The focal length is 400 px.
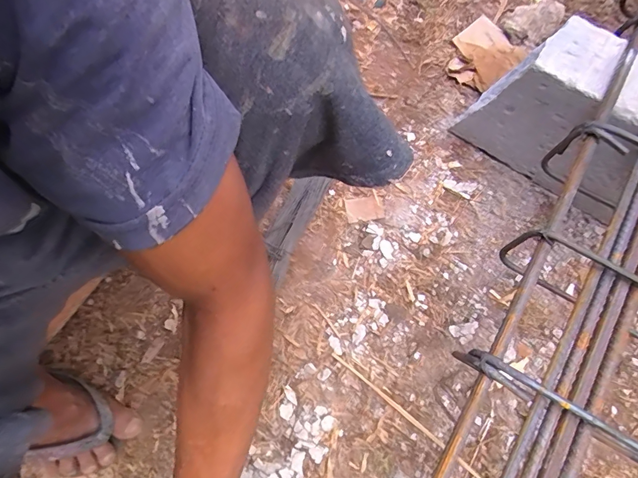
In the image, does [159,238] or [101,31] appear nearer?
[101,31]

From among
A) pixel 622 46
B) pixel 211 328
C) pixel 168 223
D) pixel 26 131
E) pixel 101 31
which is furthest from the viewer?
pixel 622 46

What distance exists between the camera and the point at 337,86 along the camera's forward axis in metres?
0.206

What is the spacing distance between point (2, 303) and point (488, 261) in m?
0.565

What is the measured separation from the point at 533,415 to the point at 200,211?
0.329m

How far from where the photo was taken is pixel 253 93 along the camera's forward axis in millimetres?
195

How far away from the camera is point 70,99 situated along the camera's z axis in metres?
0.155

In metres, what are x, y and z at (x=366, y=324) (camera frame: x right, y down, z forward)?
(0.070, 0.123, 0.575)

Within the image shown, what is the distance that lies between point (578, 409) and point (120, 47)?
1.314 feet

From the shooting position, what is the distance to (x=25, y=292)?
12.44 inches

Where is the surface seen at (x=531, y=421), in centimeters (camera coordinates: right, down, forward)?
(18.7, 16.0, 34.0)

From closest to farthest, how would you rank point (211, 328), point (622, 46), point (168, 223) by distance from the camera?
1. point (168, 223)
2. point (211, 328)
3. point (622, 46)

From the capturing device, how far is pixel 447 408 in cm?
53.5

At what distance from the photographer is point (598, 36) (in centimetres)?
47.4

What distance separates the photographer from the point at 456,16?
0.717m

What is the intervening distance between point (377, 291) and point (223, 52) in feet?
1.490

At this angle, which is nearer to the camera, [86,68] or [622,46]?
[86,68]

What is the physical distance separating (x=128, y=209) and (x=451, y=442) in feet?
1.032

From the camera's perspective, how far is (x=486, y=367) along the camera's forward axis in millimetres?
349

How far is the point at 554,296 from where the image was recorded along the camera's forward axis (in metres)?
0.564

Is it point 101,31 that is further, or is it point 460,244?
point 460,244

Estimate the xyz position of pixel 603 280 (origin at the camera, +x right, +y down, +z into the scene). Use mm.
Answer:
(274, 40, 371)

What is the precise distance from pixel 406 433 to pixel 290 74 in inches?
19.42
